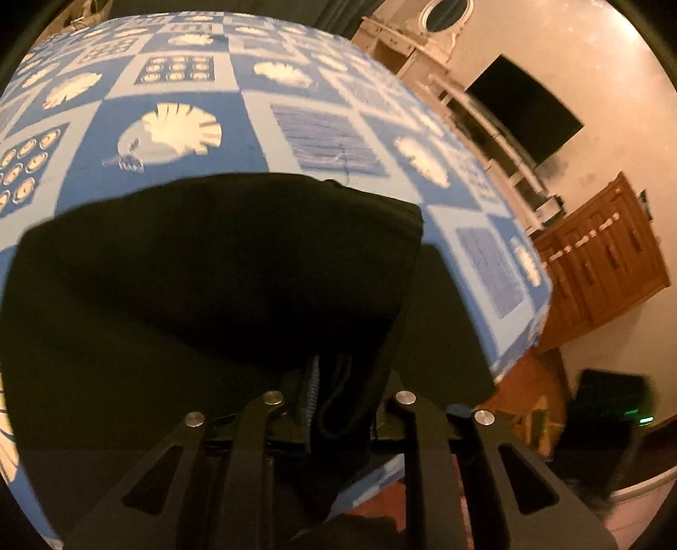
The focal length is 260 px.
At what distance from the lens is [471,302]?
1.024ft

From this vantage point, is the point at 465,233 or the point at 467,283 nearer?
the point at 467,283

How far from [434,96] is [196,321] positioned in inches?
86.23

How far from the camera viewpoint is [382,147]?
387 millimetres

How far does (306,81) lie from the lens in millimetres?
411

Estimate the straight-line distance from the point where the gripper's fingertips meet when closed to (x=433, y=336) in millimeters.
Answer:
108

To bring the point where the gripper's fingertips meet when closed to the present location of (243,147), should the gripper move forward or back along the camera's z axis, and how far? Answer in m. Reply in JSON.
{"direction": "forward", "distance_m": 0.115}

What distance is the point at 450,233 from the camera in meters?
0.358

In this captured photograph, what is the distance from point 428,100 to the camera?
153.9 cm

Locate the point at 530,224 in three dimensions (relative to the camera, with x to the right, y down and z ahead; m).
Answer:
(1.168, -0.358, 1.238)

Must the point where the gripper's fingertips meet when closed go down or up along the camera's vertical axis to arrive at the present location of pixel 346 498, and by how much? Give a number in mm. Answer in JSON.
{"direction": "down", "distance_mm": 127}

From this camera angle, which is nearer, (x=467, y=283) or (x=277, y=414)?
(x=277, y=414)

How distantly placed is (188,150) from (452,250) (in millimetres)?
354

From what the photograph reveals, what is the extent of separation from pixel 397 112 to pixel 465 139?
128.9 centimetres

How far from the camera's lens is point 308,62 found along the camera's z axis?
0.493 m

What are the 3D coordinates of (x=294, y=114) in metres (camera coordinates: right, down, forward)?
(-0.067, -0.250, 0.323)

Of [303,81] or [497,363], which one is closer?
[497,363]

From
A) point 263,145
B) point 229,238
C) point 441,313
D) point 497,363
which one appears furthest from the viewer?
point 497,363

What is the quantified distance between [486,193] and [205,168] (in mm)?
629

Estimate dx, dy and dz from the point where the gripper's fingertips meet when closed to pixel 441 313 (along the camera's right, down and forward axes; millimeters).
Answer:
(93, -7, 91)

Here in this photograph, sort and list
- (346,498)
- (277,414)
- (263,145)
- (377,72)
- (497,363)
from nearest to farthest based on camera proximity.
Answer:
(277,414), (346,498), (263,145), (497,363), (377,72)

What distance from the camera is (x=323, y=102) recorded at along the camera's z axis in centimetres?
38.5

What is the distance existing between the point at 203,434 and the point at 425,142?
0.631 m

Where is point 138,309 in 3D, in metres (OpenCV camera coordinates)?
(-0.108, 0.015, 0.108)

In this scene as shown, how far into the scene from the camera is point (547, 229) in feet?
3.890

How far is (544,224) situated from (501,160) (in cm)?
50.6

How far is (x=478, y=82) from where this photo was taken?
130.0cm
